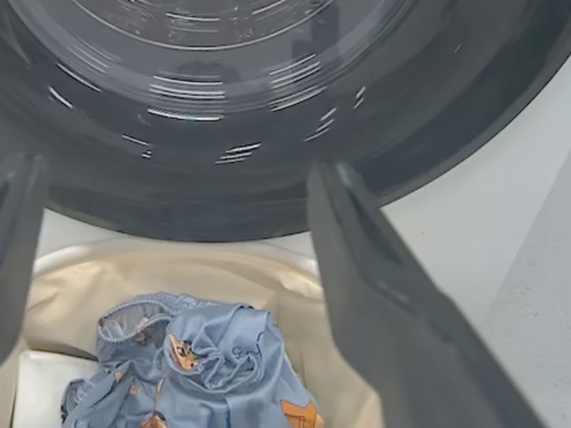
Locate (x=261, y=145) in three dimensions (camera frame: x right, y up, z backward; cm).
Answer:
(-1.8, 5.1, -49.3)

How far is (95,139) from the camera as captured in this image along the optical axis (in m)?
0.470

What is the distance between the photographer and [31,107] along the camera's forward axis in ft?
1.472

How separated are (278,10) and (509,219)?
27.4cm

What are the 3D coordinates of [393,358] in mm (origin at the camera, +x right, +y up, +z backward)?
(12, -16, -81)

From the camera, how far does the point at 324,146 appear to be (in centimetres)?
49.1

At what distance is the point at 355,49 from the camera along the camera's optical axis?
1.557ft

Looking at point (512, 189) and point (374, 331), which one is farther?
point (512, 189)

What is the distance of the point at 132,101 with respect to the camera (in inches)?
18.83

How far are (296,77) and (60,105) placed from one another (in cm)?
17.5

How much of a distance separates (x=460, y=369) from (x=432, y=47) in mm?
406

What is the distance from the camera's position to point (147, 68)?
48.5 cm

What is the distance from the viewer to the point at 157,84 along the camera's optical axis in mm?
489

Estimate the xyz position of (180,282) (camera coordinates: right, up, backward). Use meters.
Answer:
(-0.091, -0.059, -0.575)

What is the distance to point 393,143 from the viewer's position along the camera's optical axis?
0.489 meters

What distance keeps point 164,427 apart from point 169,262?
14.3 cm

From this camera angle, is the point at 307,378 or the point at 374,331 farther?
the point at 307,378

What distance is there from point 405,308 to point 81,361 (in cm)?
52.8

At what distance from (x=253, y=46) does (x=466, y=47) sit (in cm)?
14.8

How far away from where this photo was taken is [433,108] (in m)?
0.474
